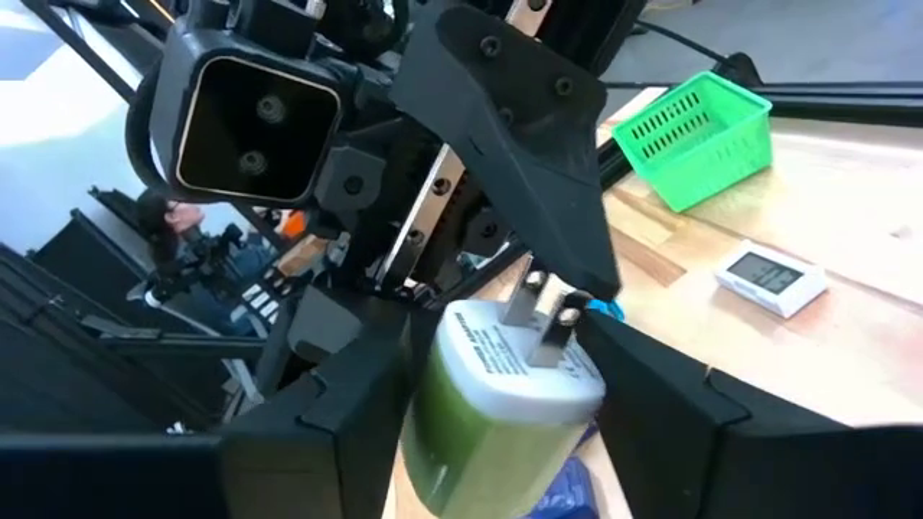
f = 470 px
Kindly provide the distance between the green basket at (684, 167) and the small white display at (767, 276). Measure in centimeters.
14

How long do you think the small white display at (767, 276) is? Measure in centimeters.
6

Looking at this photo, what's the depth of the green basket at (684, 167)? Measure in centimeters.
41

